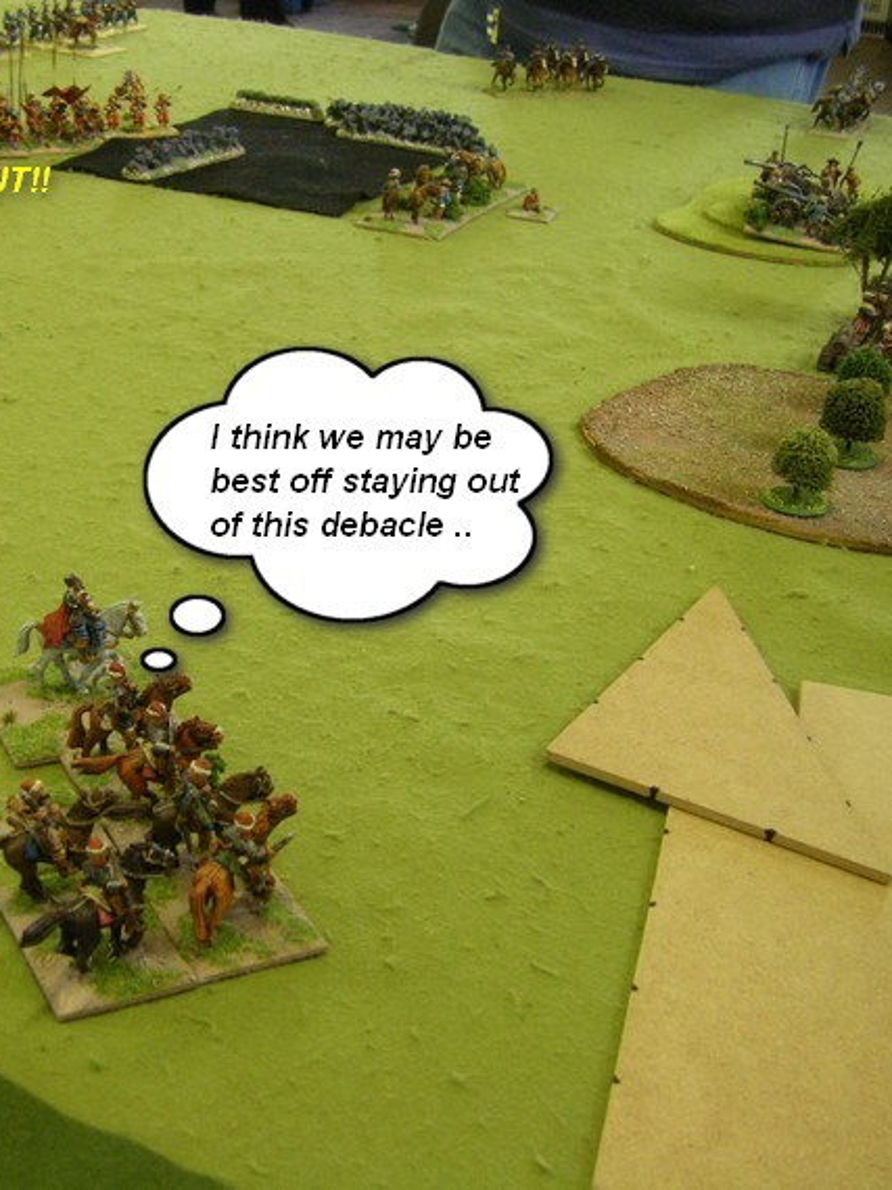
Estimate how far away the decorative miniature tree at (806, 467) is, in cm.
51.3
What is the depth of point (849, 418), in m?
0.534
